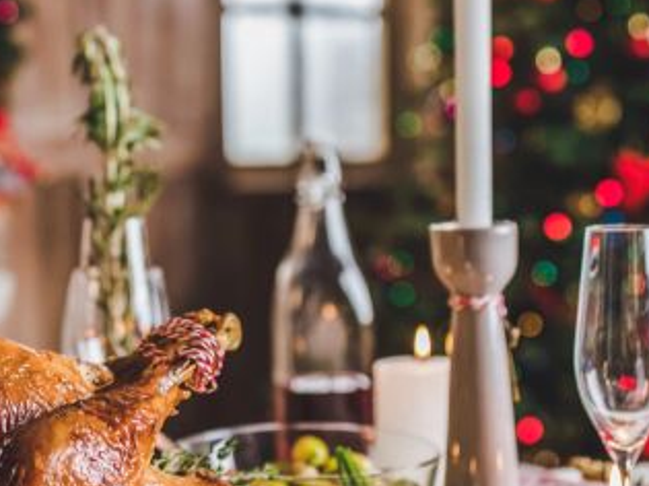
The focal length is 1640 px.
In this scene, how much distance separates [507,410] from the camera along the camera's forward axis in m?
1.23

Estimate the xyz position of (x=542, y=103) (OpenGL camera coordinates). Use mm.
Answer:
(456, 292, -3533)

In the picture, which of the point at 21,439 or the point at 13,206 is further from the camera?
the point at 13,206

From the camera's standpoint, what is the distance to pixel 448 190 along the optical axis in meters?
3.60

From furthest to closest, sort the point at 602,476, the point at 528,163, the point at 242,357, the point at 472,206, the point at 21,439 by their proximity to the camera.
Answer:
the point at 242,357, the point at 528,163, the point at 602,476, the point at 472,206, the point at 21,439

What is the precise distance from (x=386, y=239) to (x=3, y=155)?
90 centimetres

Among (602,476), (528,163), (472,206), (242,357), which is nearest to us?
(472,206)

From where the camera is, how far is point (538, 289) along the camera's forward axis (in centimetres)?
341

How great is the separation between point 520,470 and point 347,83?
3.23 meters

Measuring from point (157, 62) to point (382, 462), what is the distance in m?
3.02

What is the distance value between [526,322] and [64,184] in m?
1.23

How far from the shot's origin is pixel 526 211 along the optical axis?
350cm

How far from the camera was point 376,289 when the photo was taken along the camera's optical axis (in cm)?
355

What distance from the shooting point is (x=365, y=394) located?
1.55 m

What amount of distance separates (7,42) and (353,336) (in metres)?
2.29

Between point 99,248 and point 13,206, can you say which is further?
point 13,206

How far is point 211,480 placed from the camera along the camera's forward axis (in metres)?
1.05

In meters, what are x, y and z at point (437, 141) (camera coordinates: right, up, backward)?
(0.25, 0.23, -3.73)

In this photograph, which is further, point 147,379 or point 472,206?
point 472,206

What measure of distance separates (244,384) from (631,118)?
136 centimetres

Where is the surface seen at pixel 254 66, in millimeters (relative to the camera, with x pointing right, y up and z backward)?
(-190, 475, -4440)

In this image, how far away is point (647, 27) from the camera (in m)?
3.50

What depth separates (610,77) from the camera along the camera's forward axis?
352 cm
